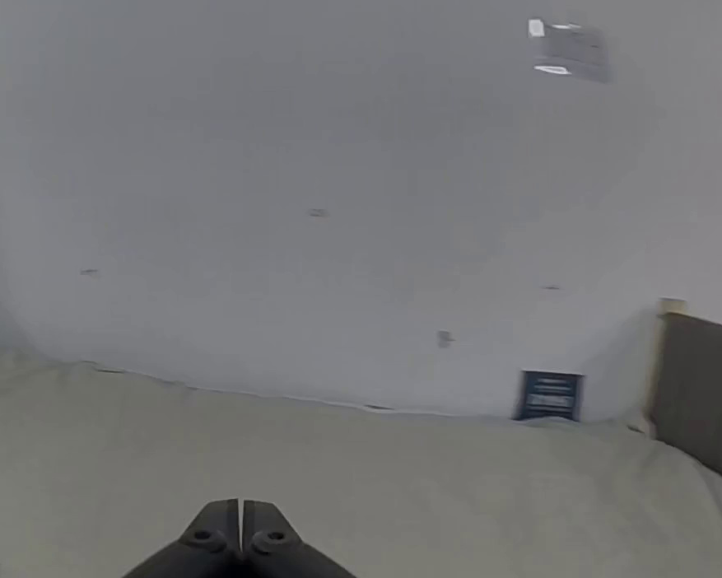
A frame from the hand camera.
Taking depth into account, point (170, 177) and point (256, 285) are 372 millimetres apart.
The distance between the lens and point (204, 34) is 1104 millimetres.
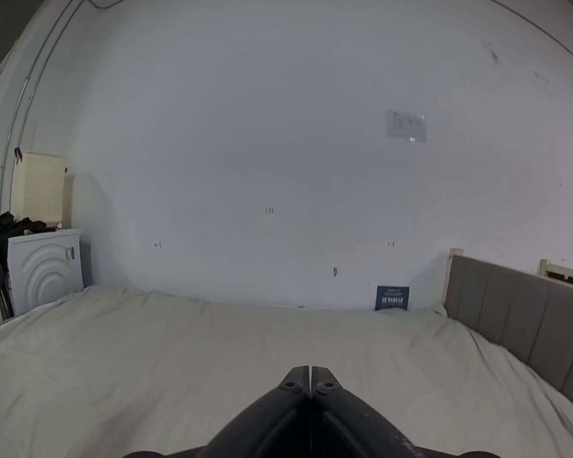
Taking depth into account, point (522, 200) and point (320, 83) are 1391 millimetres apart.
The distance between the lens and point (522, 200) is 1023 millimetres.
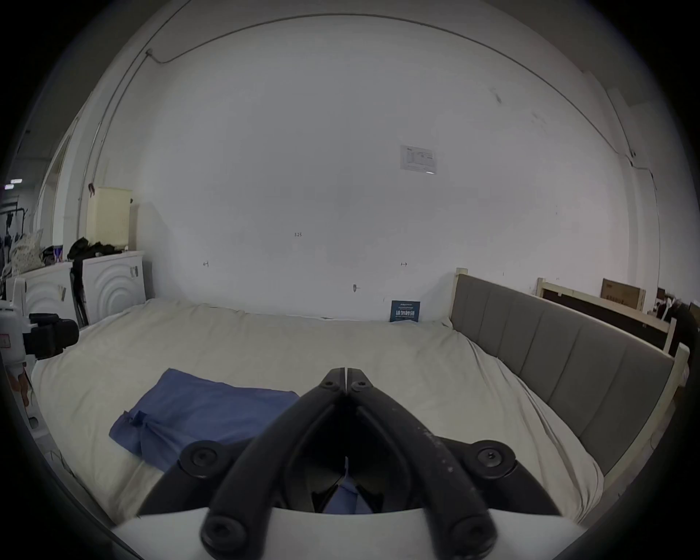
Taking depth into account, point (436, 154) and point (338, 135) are 601 millimetres apart.
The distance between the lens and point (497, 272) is 1171 millimetres.
